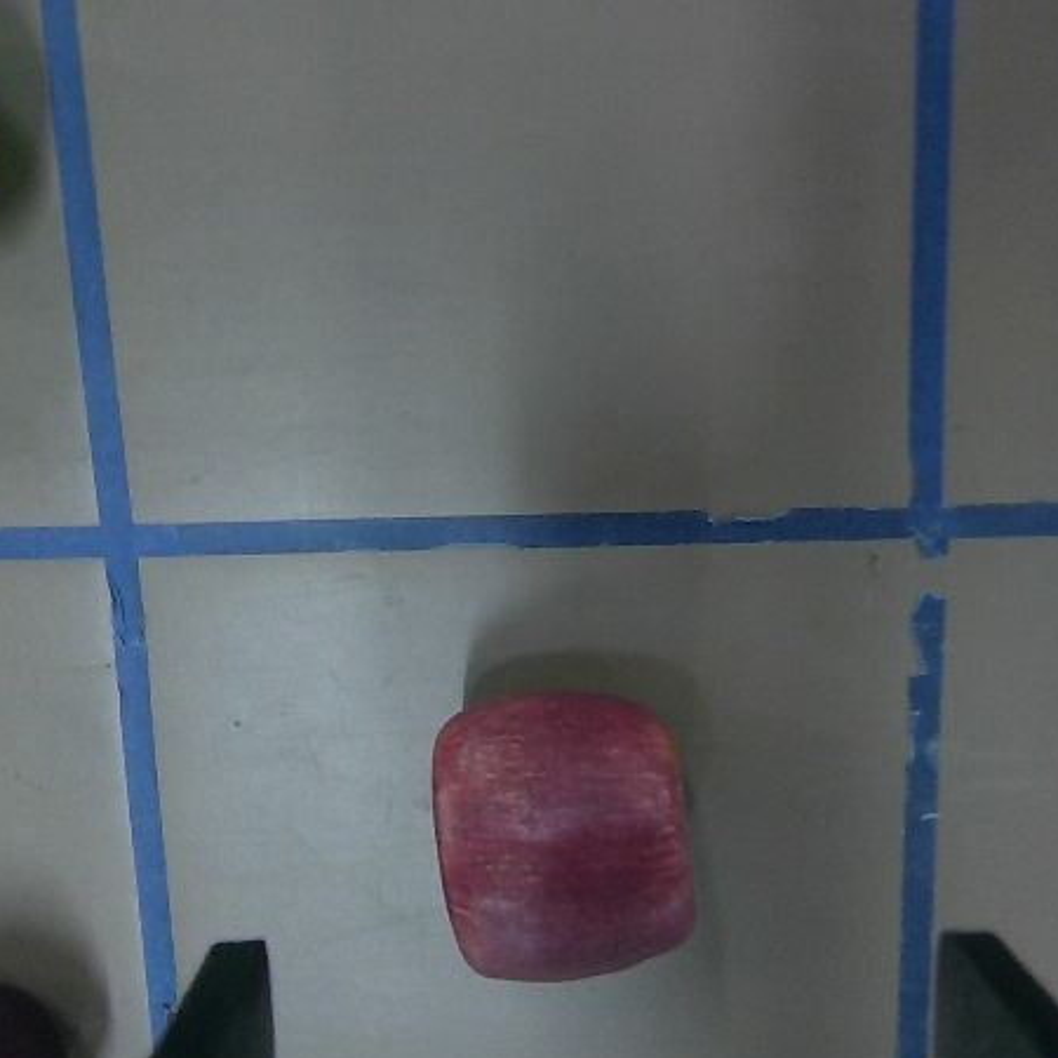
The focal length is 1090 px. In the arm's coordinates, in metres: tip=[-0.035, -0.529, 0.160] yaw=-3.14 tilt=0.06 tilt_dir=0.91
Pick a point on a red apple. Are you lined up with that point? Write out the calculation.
Red apple: at (560, 821)
Going straight down, the gripper lands at: (578, 708)
Error right in the image ≈ -0.006 m
Error up in the image ≈ -0.023 m
Image right, in the arm's axes = (cos(yaw), sin(yaw)) = (cos(-3.14), sin(-3.14)) = (-1.000, -0.002)
Image up, in the arm's axes = (-sin(yaw), cos(yaw)) = (0.002, -1.000)
Move = error right × image right + error up × image up = -0.006 × (-1.000, -0.002) + (-0.023) × (0.002, -1.000) = (0.006, 0.023) m
New position = tip + move = (-0.035, -0.529) + (0.006, 0.023) = (-0.029, -0.506) m
Length of the move = √(0.006² + 0.023²) = 0.024 m
Lined up (within 0.02 m)? 0.024 ≥ 0.02, so no
